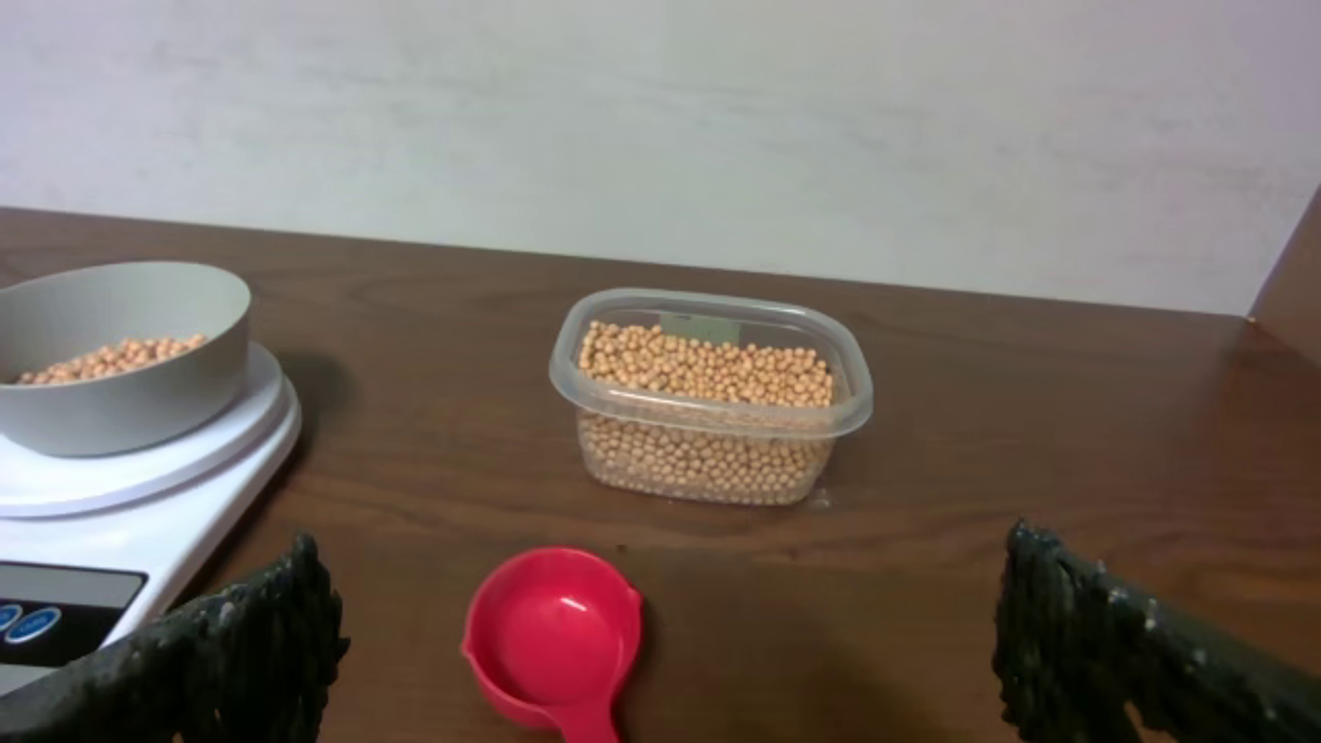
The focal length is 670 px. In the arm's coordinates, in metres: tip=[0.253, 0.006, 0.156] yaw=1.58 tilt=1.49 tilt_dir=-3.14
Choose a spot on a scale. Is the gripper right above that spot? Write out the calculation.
Scale: pixel (116, 519)
Going straight down, the gripper lands: below the picture
Offset right in the picture ≈ -0.223 m
Offset up in the picture ≈ 0.149 m
Picture right, in the arm's axes = (cos(yaw), sin(yaw)) = (cos(1.58), sin(1.58)) = (-0.009, 1.000)
Picture up, in the arm's axes = (-sin(yaw), cos(yaw)) = (-1.000, -0.009)
Move = offset right × picture right + offset up × picture up = -0.223 × (-0.009, 1.000) + 0.149 × (-1.000, -0.009) = (-0.147, -0.224) m
New position = tip + move = (0.253, 0.006) + (-0.147, -0.224) = (0.106, -0.218) m
Length of the move = √((-0.147)² + (-0.224)²) = 0.268 m
Lined up (within 0.02 m)? 0.268 ≥ 0.02, so no
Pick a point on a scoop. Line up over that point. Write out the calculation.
Scoop: pixel (552, 632)
Going straight down, the gripper lands: below the picture
Offset right in the picture ≈ -0.032 m
Offset up in the picture ≈ 0.113 m
Picture right, in the arm's axes = (cos(yaw), sin(yaw)) = (cos(1.58), sin(1.58)) = (-0.009, 1.000)
Picture up, in the arm's axes = (-sin(yaw), cos(yaw)) = (-1.000, -0.009)
Move = offset right × picture right + offset up × picture up = -0.032 × (-0.009, 1.000) + 0.113 × (-1.000, -0.009) = (-0.113, -0.033) m
New position = tip + move = (0.253, 0.006) + (-0.113, -0.033) = (0.140, -0.027) m
Length of the move = √((-0.113)² + (-0.033)²) = 0.118 m
Lined up before the move (within 0.02 m)? 0.118 ≥ 0.02, so no
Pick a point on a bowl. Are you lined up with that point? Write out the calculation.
Bowl: pixel (75, 310)
Going straight down, the gripper lands: below the picture
Offset right in the picture ≈ -0.285 m
Offset up in the picture ≈ 0.236 m
Picture right, in the arm's axes = (cos(yaw), sin(yaw)) = (cos(1.58), sin(1.58)) = (-0.009, 1.000)
Picture up, in the arm's axes = (-sin(yaw), cos(yaw)) = (-1.000, -0.009)
Move = offset right × picture right + offset up × picture up = -0.285 × (-0.009, 1.000) + 0.236 × (-1.000, -0.009) = (-0.233, -0.287) m
New position = tip + move = (0.253, 0.006) + (-0.233, -0.287) = (0.020, -0.281) m
Length of the move = √((-0.233)² + (-0.287)²) = 0.370 m
Lined up (within 0.02 m)? 0.370 ≥ 0.02, so no
